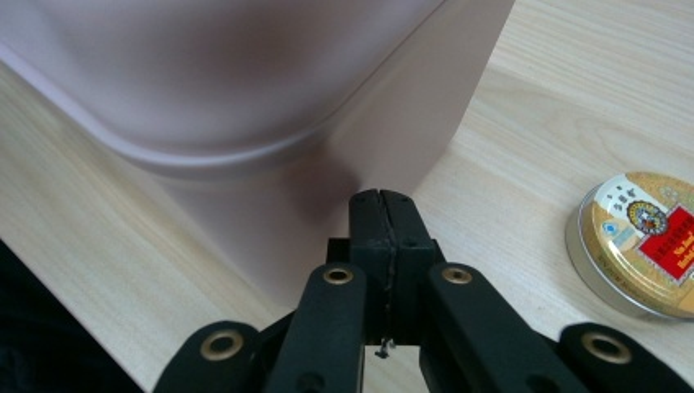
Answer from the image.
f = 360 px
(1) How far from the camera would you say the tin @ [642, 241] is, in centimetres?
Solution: 15.8cm from the camera.
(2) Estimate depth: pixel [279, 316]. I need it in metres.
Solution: It's 0.161m away.
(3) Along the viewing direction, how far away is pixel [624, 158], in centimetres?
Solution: The camera is 21.1cm from pixel [624, 158].
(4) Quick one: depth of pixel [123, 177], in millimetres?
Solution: It's roughly 197mm from the lens.
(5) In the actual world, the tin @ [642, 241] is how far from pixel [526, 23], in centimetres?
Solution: 19.2cm or so.
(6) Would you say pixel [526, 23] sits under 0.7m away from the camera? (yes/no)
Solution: yes
